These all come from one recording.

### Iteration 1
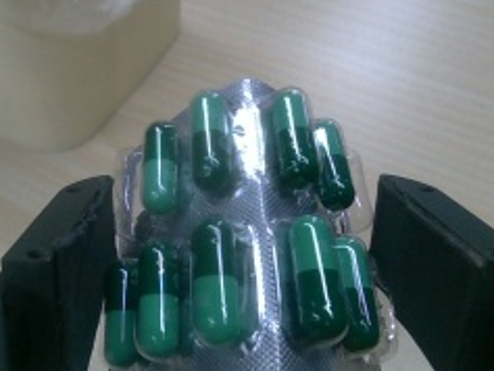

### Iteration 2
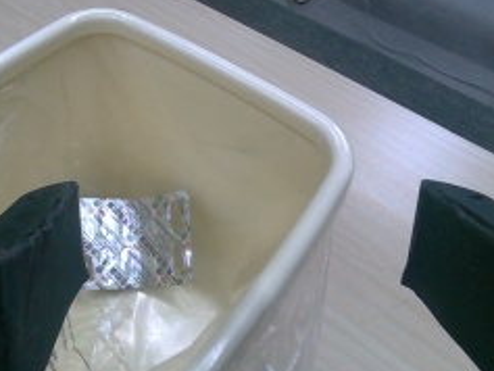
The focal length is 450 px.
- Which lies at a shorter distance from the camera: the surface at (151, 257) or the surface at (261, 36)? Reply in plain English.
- Weighing the surface at (151, 257) against the surface at (261, 36) for camera distance, the nearer is the surface at (151, 257).
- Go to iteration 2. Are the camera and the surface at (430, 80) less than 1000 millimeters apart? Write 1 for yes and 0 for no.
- 0
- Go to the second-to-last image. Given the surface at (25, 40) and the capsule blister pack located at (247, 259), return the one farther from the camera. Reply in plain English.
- Of the surface at (25, 40) and the capsule blister pack located at (247, 259), the more remote from the camera is the surface at (25, 40).
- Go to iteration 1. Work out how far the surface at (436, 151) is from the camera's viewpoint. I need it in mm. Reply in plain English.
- The range from the camera to the surface at (436, 151) is 248 millimeters.
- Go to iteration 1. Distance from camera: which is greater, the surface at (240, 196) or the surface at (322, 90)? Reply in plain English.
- Of the surface at (240, 196) and the surface at (322, 90), the more distant from the viewpoint is the surface at (322, 90).
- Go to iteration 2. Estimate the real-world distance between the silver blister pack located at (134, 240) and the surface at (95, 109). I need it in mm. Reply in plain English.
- A straight line from the silver blister pack located at (134, 240) to the surface at (95, 109) would be 87 millimeters long.
